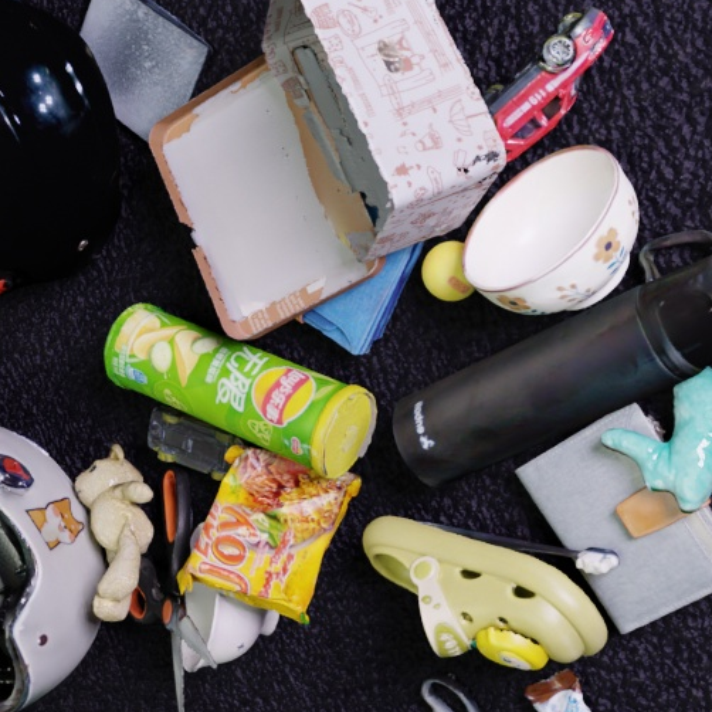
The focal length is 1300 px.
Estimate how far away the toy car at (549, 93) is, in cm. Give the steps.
Edge pixels: (497, 131), (610, 22)
Actual span across the view ≈ 9.8 cm
Span in the image = sqrt((610 - 497)^2 + (131 - 22)^2) = 157 px
Distance = focal length * actual span / span in the image = 1300 * 9.8 / 157 = 81.1 cm
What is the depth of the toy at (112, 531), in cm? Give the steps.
Edge pixels: (106, 456), (128, 614)
Actual span across the view ≈ 13.1 cm
Span in the image = sqrt((128 - 106)^2 + (614 - 456)^2) = 160 px
Distance = focal length * actual span / span in the image = 1300 * 13.1 / 160 = 106.4 cm
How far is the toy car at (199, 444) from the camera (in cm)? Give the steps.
Edge pixels: (148, 428), (231, 460)
Actual span across the view ≈ 7.2 cm
Span in the image = sqrt((231 - 148)^2 + (460 - 428)^2) = 89 px
Distance = focal length * actual span / span in the image = 1300 * 7.2 / 89 = 105.2 cm
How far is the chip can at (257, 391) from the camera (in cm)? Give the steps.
Edge pixels: (106, 339), (370, 442)
Actual span across the view ≈ 21.7 cm
Span in the image = sqrt((370 - 106)^2 + (442 - 339)^2) = 283 px
Distance = focal length * actual span / span in the image = 1300 * 21.7 / 283 = 99.7 cm
